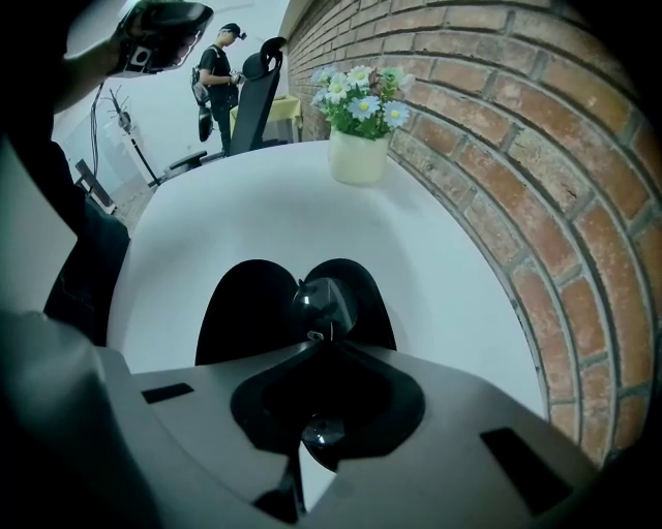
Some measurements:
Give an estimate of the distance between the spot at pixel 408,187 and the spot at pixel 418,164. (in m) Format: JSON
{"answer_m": 0.072}
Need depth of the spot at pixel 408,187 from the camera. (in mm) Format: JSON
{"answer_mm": 265}
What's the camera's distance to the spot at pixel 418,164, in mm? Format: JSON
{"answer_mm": 272}
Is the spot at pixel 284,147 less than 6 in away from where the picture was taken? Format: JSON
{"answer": false}
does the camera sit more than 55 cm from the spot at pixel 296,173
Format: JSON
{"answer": false}
